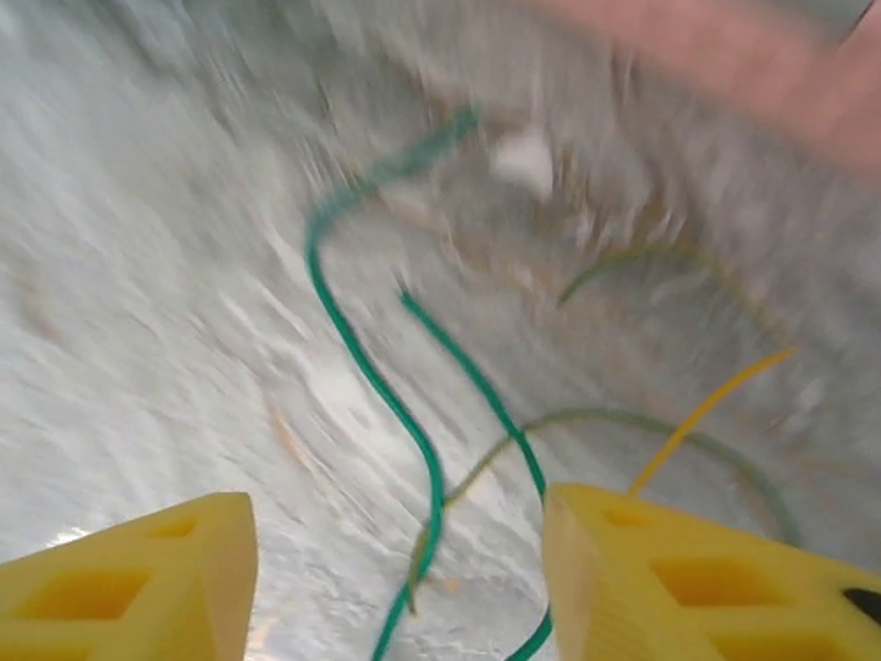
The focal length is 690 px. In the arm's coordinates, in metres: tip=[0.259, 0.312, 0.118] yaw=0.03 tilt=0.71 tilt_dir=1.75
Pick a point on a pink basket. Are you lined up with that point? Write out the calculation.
Pink basket: at (859, 92)
Where the gripper would land if it went straight down: (449, 478)
Error right in the image ≈ 0.106 m
Error up in the image ≈ 0.089 m
Image right, in the arm's axes = (cos(yaw), sin(yaw)) = (cos(0.03), sin(0.03)) = (1.000, 0.030)
Image up, in the arm's axes = (-sin(yaw), cos(yaw)) = (-0.030, 1.000)
Move = error right × image right + error up × image up = 0.106 × (1.000, 0.030) + 0.089 × (-0.030, 1.000) = (0.103, 0.092) m
New position = tip + move = (0.259, 0.312) + (0.103, 0.092) = (0.362, 0.404) m
Length of the move = √(0.103² + 0.092²) = 0.138 m
Lined up (within 0.02 m)? 0.138 ≥ 0.02, so no
